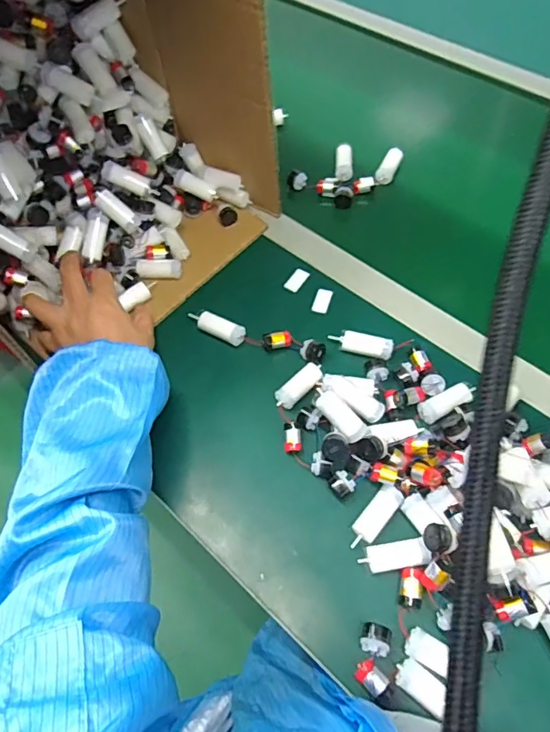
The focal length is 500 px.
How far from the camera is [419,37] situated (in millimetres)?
818

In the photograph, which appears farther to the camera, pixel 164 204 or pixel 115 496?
pixel 164 204

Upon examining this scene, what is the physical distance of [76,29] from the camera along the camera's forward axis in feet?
1.654

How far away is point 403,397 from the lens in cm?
45.7

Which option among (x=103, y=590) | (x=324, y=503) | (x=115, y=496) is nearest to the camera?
(x=103, y=590)

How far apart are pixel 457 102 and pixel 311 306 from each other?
53.0cm

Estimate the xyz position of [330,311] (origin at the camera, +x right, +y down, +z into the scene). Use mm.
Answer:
(59, -58, 536)

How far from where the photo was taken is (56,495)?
1.123 feet

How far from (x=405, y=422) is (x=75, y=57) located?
486mm

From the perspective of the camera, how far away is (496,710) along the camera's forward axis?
370mm

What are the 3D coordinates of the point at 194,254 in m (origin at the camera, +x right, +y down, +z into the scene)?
(-0.093, -0.129, 0.580)

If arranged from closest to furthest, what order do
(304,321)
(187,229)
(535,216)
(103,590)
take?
(535,216), (103,590), (304,321), (187,229)

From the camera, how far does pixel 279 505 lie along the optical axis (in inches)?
17.21

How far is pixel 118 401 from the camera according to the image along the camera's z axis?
414 millimetres

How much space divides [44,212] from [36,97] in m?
0.110

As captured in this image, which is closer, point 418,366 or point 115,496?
point 115,496

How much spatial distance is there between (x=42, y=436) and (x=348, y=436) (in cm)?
25.2

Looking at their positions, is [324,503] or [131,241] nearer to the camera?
[324,503]

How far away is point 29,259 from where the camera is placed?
49.7cm

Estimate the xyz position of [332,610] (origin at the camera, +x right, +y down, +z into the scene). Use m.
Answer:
(0.045, 0.192, 0.395)

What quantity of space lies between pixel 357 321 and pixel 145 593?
324 millimetres

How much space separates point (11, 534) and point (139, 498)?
0.104m

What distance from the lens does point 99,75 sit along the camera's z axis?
1.684 feet
